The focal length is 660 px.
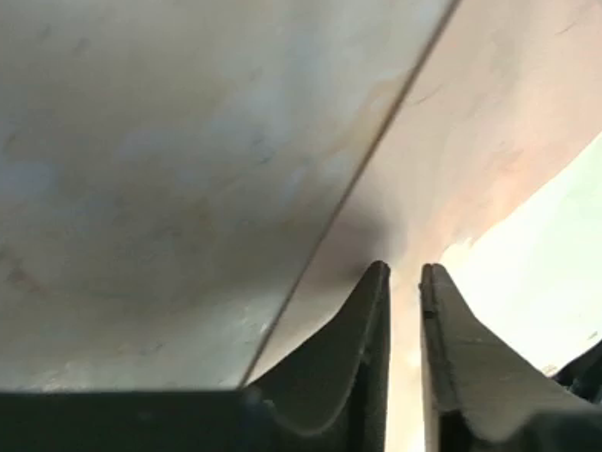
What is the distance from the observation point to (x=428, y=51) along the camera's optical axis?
0.13m

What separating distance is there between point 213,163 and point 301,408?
4.4 cm

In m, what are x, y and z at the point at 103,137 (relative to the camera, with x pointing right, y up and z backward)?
(-0.025, 0.012, -0.091)

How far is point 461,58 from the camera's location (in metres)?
0.13

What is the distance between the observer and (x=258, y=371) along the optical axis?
3.58 inches

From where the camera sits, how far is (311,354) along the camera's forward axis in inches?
3.87

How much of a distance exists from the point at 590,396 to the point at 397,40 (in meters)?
0.07

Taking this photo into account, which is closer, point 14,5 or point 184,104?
point 14,5

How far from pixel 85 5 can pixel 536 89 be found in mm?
117

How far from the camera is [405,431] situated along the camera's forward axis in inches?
8.95

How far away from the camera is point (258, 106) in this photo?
4.14 inches

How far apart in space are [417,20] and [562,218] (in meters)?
0.13

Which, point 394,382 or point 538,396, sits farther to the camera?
point 394,382

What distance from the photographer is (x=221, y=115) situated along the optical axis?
10.2 centimetres

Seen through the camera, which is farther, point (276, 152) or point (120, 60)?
point (276, 152)

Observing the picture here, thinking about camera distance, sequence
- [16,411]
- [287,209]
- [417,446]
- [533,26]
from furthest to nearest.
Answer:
[417,446]
[533,26]
[287,209]
[16,411]

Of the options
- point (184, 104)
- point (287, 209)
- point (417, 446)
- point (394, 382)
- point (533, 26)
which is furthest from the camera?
point (417, 446)

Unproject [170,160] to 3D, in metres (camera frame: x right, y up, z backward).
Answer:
(-0.019, 0.010, -0.100)

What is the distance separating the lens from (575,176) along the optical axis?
0.21 metres

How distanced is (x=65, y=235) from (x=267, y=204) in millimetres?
36

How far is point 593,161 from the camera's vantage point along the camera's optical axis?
217mm

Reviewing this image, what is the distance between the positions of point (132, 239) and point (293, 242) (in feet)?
0.12

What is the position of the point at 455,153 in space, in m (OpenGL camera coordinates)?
(0.036, 0.017, -0.151)
